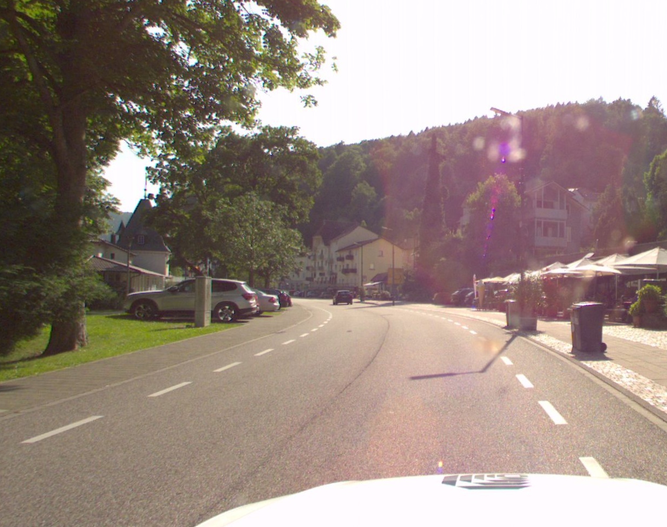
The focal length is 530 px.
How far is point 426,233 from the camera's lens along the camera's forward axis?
225ft

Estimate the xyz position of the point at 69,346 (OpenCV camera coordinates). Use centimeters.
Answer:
(-583, 196, 1453)

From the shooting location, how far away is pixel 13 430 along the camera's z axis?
6.72m

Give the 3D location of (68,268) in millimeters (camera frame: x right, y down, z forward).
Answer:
(-4833, 118, 12062)

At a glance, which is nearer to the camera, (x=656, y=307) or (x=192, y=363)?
(x=192, y=363)

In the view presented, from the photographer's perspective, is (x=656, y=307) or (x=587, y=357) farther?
(x=656, y=307)

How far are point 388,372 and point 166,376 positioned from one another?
364 centimetres

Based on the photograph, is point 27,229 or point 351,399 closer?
point 351,399

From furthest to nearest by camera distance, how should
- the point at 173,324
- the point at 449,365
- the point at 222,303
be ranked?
the point at 222,303, the point at 173,324, the point at 449,365

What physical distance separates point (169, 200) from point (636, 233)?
55.1 m

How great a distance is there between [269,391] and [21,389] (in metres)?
3.53

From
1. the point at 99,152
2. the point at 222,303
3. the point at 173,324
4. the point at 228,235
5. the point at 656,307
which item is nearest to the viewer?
the point at 656,307

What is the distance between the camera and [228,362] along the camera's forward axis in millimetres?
11248

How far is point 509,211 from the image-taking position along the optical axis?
5318cm

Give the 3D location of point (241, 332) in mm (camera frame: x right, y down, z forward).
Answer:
(-2594, 2165, 18008)

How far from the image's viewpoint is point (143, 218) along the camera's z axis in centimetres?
7108

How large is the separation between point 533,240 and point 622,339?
155 ft

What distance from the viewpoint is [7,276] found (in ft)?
35.1

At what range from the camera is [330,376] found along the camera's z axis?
8973mm

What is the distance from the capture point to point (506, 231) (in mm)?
53864

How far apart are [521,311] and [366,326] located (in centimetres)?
630

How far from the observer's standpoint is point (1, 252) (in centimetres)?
1061

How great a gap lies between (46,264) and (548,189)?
183 feet
